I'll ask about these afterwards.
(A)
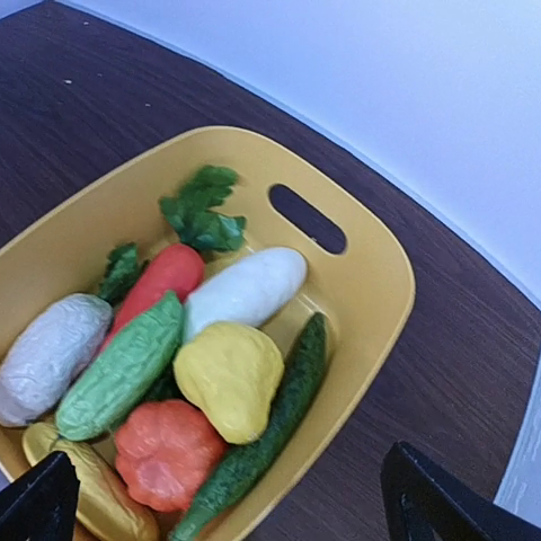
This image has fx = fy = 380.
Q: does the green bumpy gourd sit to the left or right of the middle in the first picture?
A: left
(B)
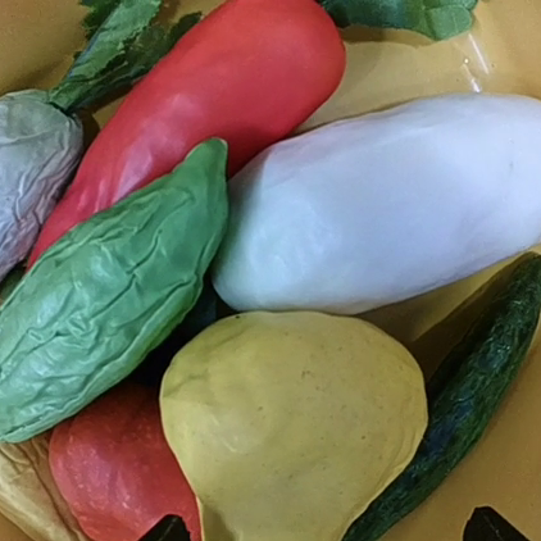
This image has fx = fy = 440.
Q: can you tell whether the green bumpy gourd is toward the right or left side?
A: left
